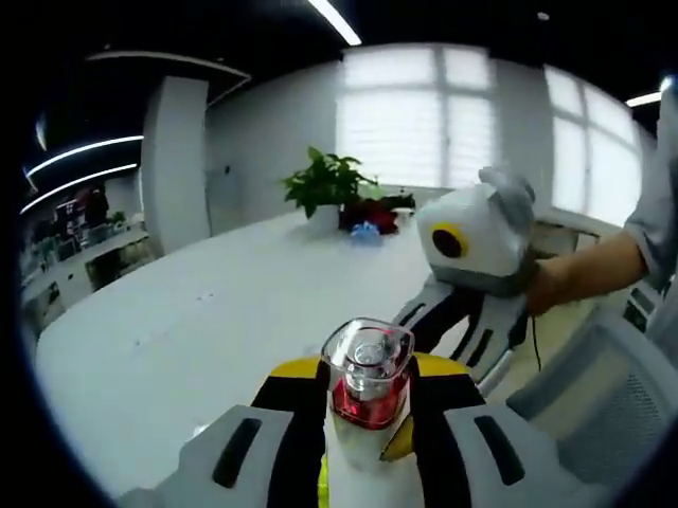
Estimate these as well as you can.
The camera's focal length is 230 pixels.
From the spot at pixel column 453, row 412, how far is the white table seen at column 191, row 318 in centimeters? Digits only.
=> 48.7
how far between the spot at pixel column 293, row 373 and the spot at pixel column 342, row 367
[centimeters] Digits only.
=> 2.2
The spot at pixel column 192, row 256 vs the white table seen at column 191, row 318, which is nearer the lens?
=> white table seen at column 191, row 318
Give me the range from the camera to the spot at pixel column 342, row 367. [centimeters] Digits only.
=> 9.0
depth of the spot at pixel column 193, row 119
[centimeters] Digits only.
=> 159.2
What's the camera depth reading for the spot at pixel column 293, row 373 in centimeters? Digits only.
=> 8.7
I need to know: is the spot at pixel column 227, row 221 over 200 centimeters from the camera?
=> yes
